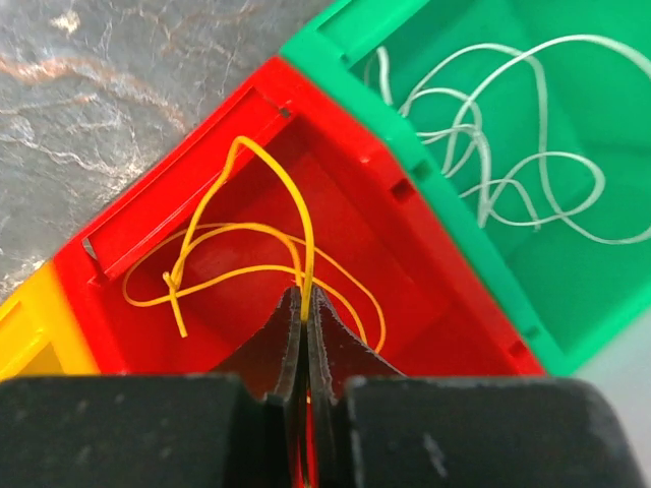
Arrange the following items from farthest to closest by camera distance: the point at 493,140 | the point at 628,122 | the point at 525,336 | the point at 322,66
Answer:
the point at 493,140 → the point at 628,122 → the point at 525,336 → the point at 322,66

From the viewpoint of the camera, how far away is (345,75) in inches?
6.12

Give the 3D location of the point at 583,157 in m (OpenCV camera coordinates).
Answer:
(0.138, -0.047, 0.239)

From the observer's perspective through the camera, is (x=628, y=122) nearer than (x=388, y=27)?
No

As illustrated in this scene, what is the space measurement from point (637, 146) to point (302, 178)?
0.16m

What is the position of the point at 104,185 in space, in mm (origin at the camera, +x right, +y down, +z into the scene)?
(-101, -27, 196)

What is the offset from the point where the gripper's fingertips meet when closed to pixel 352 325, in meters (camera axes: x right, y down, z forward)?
(0.022, 0.028, 0.097)

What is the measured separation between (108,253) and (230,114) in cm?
7.1

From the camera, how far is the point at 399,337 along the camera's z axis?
0.843 ft

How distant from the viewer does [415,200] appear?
14.8 cm

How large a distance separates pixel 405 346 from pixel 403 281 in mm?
41

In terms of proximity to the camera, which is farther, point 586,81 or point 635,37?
point 586,81

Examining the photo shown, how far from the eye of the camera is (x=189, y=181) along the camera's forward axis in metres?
0.16

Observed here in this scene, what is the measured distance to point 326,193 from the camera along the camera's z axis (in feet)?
0.72

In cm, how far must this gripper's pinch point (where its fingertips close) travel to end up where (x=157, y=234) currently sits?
6.2

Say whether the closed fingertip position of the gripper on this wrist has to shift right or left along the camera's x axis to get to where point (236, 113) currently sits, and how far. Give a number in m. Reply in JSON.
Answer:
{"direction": "left", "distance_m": 0.027}

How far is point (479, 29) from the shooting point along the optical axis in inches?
8.46

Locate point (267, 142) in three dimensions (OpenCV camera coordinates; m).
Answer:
(-0.022, -0.038, 0.163)

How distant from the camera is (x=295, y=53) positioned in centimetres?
16.5

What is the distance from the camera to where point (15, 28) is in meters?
0.17

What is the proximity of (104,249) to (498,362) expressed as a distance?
0.17 metres

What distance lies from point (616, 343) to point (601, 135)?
0.10 meters

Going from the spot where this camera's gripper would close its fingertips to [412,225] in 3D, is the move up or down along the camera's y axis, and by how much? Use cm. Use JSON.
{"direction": "up", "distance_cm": 2.4}

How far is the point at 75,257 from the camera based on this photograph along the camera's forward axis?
0.16 m

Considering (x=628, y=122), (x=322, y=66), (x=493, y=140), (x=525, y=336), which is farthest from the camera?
(x=493, y=140)

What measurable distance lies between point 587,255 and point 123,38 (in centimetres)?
23.8
